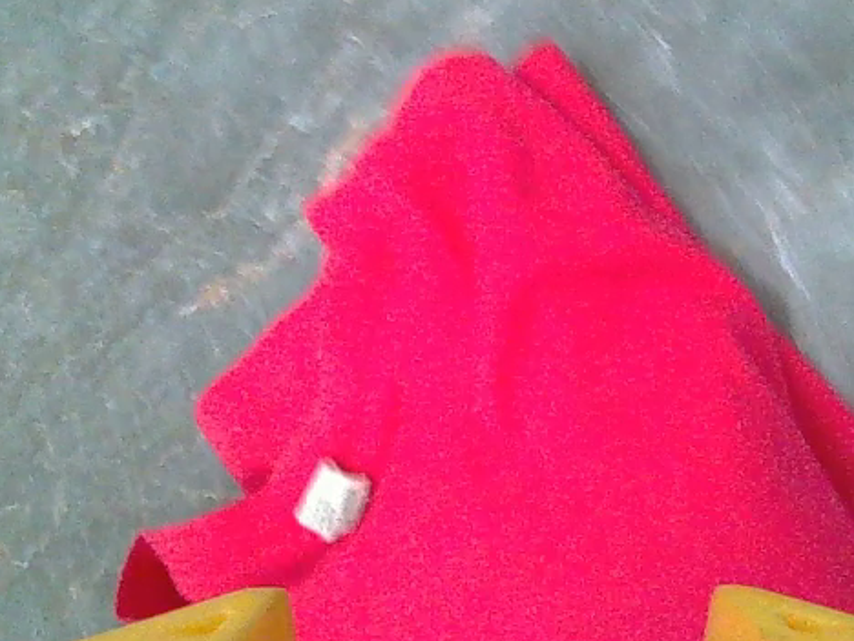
Seen from the camera, would moving leftward make the gripper's sideways miss of the tag at pixel [331, 501] worse? No.
Between the cloth at pixel [581, 451] and the image centre, which has the smaller pixel x-coordinate, the centre or the object? The centre.
